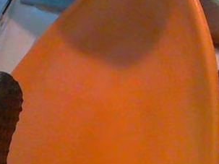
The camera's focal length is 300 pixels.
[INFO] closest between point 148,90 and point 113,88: point 148,90
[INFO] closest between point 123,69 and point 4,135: point 4,135
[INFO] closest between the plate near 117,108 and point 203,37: point 203,37
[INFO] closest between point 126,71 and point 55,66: point 126,71
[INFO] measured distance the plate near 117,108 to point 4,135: 7 cm
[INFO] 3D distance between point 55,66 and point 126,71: 8 cm
